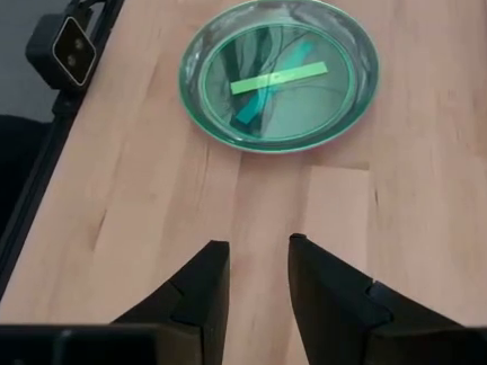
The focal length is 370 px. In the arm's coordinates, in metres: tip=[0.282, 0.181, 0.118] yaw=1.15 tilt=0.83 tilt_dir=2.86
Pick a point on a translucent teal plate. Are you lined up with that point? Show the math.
Translucent teal plate: at (279, 73)
Going straight down, the gripper lands at: (275, 308)
Gap right in the image: about 0.012 m
Gap up in the image: about 0.179 m
Image right, in the arm's axes = (cos(yaw), sin(yaw)) = (cos(1.15), sin(1.15)) = (0.408, 0.913)
Image up, in the arm's axes = (-sin(yaw), cos(yaw)) = (-0.913, 0.408)
Move = gap right * image right + gap up * image up = 0.012 * (0.408, 0.913) + 0.179 * (-0.913, 0.408) = (-0.159, 0.084) m
Target = tip + move = (0.282, 0.181) + (-0.159, 0.084) = (0.123, 0.265) m
Distance to move = sqrt((-0.159)^2 + 0.084^2) = 0.180 m
Lined up (within 0.02 m)? 0.180 >= 0.02, so no
